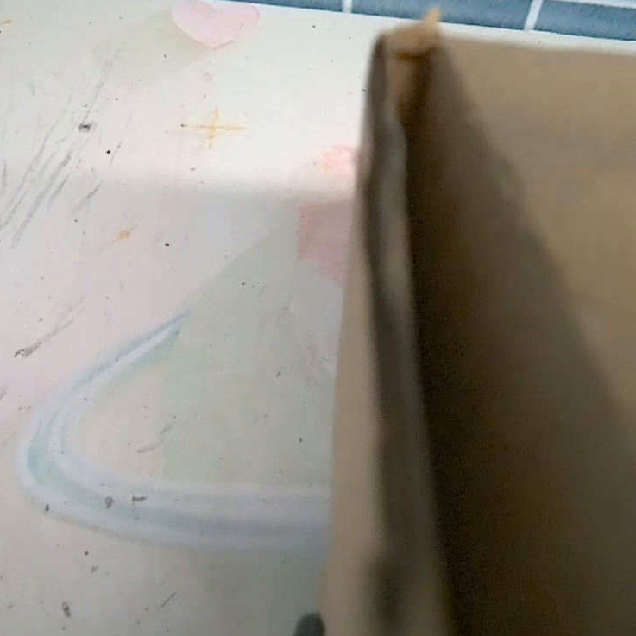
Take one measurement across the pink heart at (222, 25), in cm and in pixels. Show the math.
True size ≈ 4.7 cm
Edges: (173, 21), (252, 28)
Size in pixels = √((252 − 173)² + (28 − 21)²) = 79 px
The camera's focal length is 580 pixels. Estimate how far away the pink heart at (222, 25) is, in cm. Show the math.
Depth = focal length × true size / size in pixels = 580 × 4.7 / 79 = 34.5 cm
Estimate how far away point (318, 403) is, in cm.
20.8
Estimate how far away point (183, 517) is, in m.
0.183
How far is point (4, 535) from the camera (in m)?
0.177
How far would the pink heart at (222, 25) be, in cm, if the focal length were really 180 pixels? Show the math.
Depth = focal length × true size / size in pixels = 180 × 4.7 / 79 = 10.7 cm
